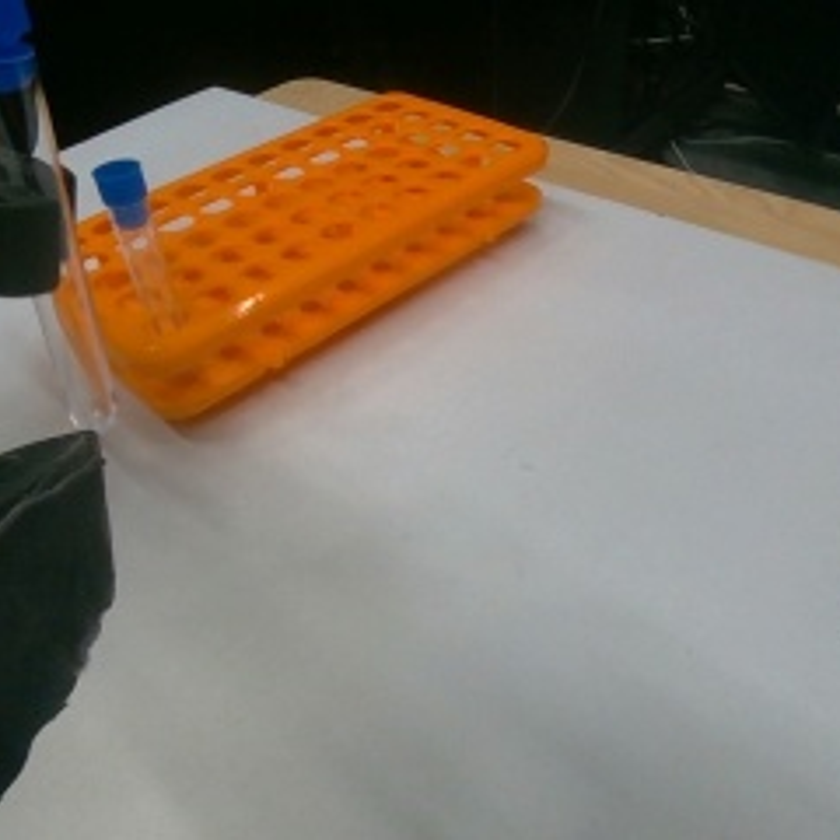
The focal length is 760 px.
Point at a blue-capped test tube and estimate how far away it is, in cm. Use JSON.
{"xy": [117, 176], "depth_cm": 25.0}
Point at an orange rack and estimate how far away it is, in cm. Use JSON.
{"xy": [334, 218], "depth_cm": 34.8}
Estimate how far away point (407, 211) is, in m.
0.348
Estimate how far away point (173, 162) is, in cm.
51.9
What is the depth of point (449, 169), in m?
0.376
